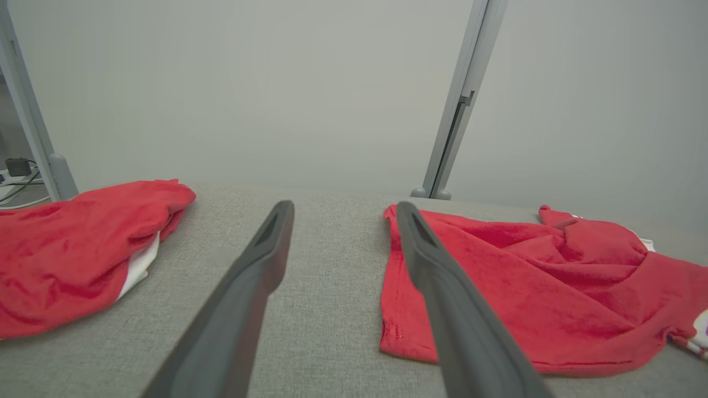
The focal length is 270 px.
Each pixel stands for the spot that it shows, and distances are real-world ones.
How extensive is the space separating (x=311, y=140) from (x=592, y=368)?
0.623m

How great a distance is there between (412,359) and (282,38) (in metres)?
0.619

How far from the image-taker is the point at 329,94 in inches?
24.60

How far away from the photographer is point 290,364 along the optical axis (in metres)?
0.181

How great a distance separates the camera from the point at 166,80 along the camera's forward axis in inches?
23.87

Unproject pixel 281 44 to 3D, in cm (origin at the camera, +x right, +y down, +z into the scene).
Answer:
(-15.2, -32.2, 57.4)

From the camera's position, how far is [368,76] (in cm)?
60.6

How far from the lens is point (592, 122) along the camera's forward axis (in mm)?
653

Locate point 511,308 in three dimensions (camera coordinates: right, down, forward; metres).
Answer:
(0.137, 0.100, 0.228)

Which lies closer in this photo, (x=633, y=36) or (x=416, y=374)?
(x=416, y=374)

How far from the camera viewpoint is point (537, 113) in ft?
2.120

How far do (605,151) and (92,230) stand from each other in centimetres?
102.7

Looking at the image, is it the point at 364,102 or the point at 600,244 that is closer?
the point at 600,244

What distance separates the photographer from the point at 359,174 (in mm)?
726

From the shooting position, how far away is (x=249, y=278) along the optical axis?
0.229 ft

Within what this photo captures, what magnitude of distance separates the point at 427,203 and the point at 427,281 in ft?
1.178

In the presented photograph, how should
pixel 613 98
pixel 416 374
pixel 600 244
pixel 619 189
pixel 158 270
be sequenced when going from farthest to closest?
pixel 619 189 → pixel 613 98 → pixel 600 244 → pixel 158 270 → pixel 416 374

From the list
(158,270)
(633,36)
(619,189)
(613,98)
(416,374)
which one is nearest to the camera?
(416,374)

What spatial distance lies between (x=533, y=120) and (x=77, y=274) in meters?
0.837

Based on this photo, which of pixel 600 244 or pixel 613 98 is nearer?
pixel 600 244

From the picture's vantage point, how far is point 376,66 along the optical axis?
1.955 ft

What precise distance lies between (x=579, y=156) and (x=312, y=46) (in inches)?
29.11

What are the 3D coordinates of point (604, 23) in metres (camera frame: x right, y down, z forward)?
(0.552, -0.372, 0.548)
